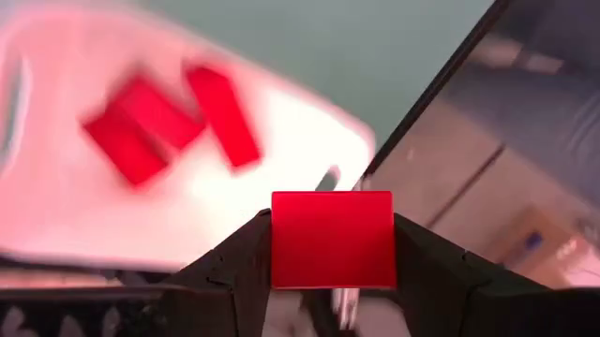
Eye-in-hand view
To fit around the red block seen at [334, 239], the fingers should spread 1.5 inches.
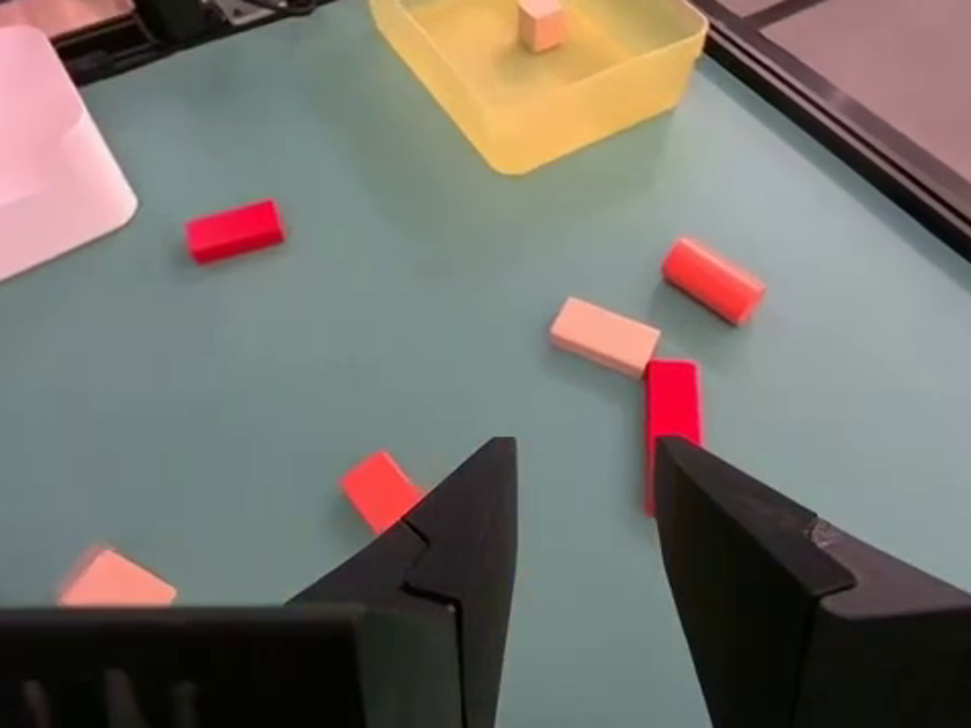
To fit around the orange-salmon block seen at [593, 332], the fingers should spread 1.2 inches.
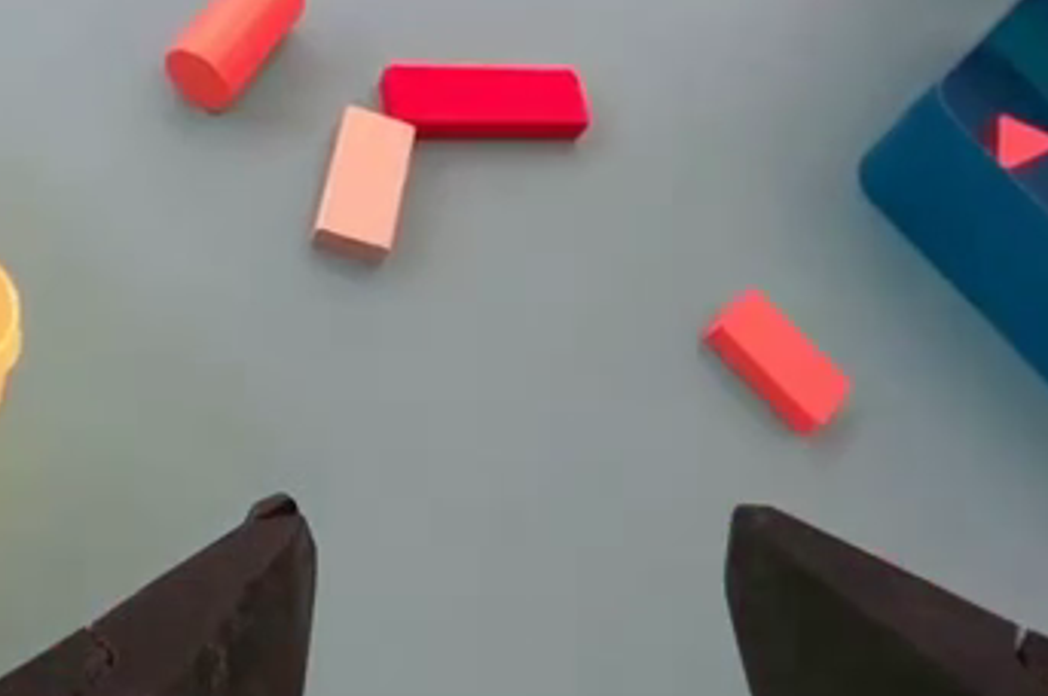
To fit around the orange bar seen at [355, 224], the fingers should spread 1.1 inches.
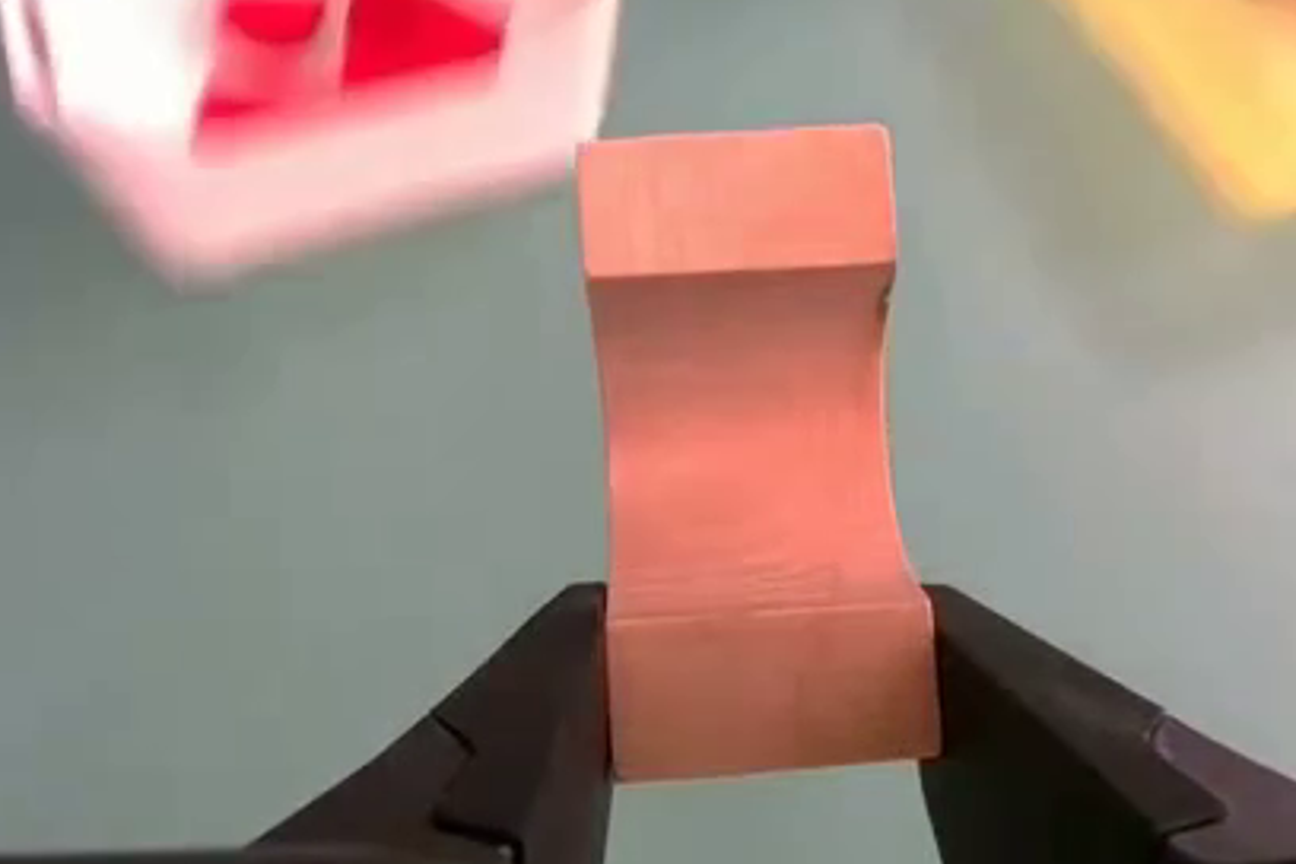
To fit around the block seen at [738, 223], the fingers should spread 1.1 inches.
